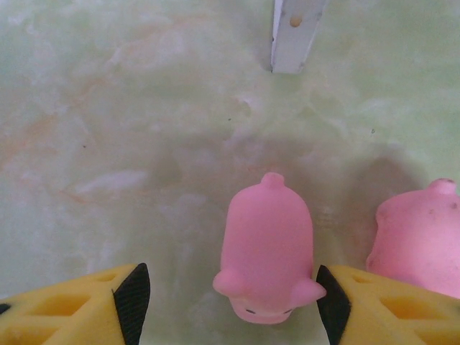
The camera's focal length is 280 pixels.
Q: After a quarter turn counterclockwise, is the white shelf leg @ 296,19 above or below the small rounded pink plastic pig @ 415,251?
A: below
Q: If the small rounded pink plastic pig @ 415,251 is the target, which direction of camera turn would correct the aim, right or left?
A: right
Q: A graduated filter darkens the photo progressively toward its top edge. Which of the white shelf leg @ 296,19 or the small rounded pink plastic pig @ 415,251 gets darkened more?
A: the white shelf leg
